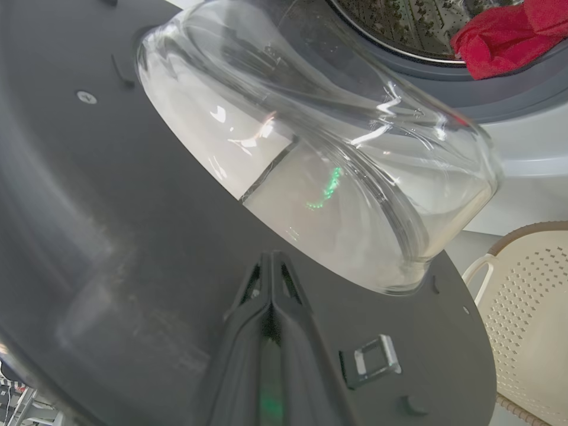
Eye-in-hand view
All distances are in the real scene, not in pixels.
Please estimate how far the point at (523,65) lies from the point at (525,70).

~6 millimetres.

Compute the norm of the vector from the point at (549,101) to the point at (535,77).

~29 millimetres.

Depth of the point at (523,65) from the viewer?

~328 millimetres.

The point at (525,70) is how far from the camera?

~328 millimetres.

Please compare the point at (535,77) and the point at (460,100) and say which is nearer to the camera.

The point at (535,77).

